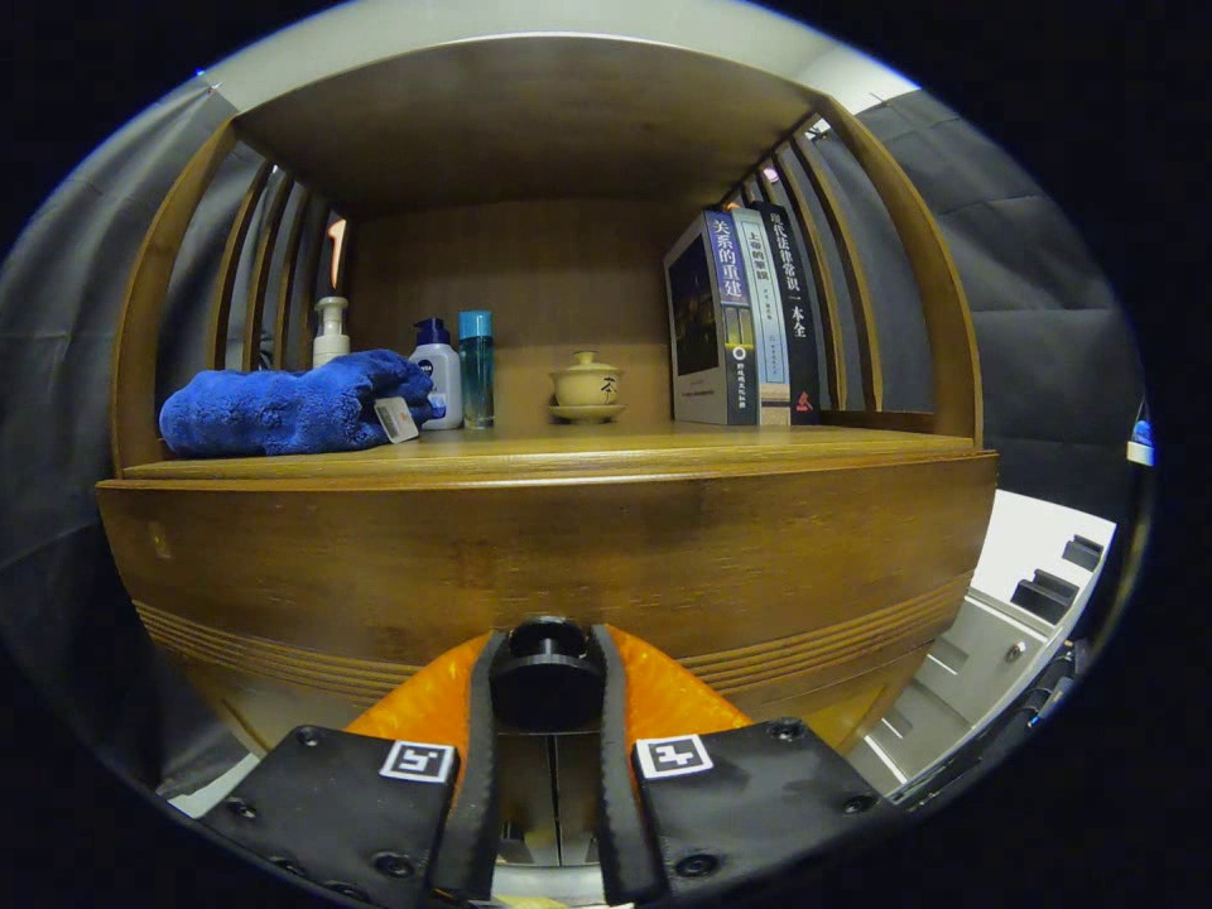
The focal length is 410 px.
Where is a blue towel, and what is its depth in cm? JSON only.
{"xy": [267, 412], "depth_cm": 19.4}
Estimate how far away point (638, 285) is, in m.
0.49
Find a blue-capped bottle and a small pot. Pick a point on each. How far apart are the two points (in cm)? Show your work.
Blue-capped bottle: at (474, 317), depth ~ 41.5 cm
Small pot: at (586, 383), depth ~ 42.5 cm
Gap in the image plane ~ 14.7 cm
Depth gap = 42.5 - 41.5 = 1.0 cm
Total distance = sqrt(gap in the image plane**2 + depth gap**2) = sqrt(14.7**2 + 1.0**2) = 14.7 cm
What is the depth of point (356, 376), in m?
0.21
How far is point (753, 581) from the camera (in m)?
0.17
